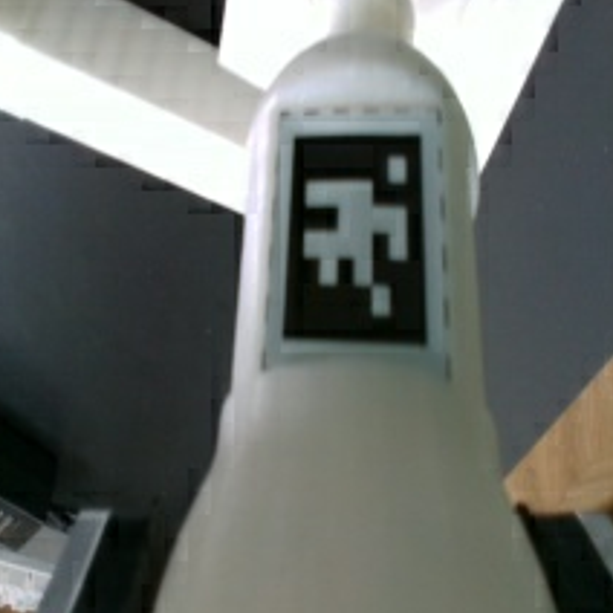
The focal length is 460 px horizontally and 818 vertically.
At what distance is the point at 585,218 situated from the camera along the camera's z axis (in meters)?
0.232

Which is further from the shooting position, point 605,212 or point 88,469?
point 88,469

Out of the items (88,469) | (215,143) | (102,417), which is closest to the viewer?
(215,143)

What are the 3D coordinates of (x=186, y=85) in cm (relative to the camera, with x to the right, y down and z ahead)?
(-4.7, -4.9, 18.0)

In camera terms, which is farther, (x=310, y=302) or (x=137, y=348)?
(x=137, y=348)

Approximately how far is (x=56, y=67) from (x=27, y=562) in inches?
12.20

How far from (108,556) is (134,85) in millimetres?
116

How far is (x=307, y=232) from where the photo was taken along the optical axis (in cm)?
7.8

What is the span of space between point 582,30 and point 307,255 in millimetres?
166

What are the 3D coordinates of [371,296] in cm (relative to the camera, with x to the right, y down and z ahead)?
(1.1, -0.1, 7.5)

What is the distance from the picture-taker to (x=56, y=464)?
0.368 m

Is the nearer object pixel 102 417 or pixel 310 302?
pixel 310 302

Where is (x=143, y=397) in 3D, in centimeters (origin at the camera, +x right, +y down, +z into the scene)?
(-11.5, 3.6, 32.3)

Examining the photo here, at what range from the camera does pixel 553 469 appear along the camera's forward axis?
1.830 meters

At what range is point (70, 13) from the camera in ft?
0.569

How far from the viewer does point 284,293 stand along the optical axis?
0.249ft

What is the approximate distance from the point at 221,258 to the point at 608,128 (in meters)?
0.193

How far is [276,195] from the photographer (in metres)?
0.081

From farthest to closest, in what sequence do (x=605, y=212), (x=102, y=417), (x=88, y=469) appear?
(x=88, y=469) → (x=102, y=417) → (x=605, y=212)

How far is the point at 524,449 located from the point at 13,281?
1.136 feet

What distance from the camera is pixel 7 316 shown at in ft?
0.935

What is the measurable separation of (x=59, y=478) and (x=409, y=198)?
38.9cm

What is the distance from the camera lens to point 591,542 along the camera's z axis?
3.32 inches
